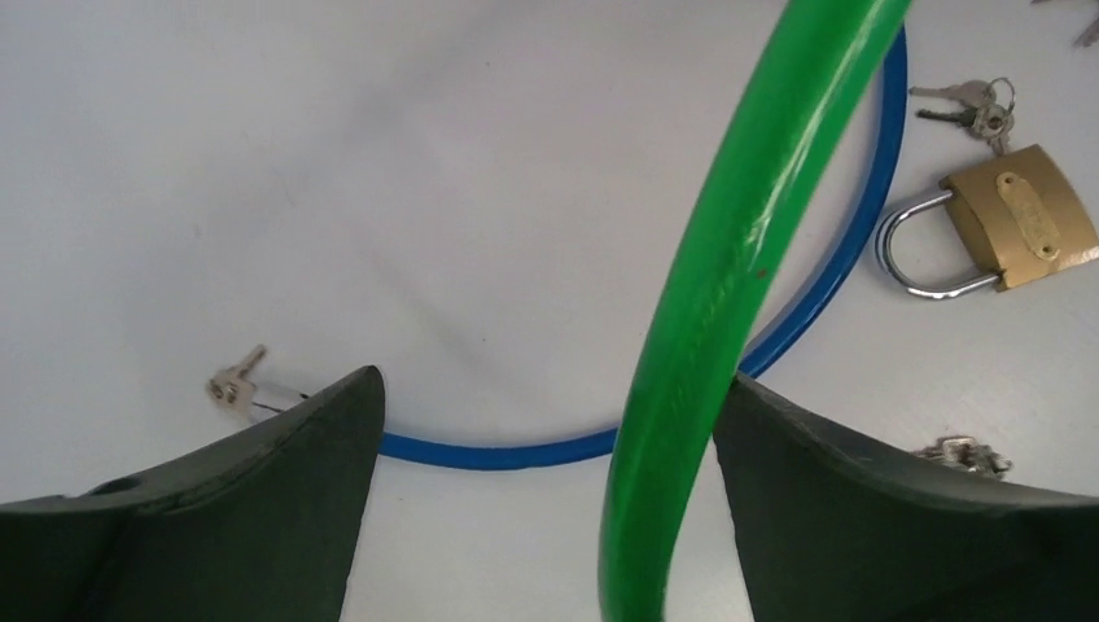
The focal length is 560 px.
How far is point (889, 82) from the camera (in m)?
0.314
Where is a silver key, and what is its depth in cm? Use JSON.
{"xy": [971, 93], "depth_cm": 31.1}
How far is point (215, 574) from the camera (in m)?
0.073
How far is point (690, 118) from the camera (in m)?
0.326
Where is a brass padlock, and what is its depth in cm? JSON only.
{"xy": [1024, 227], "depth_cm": 28.0}
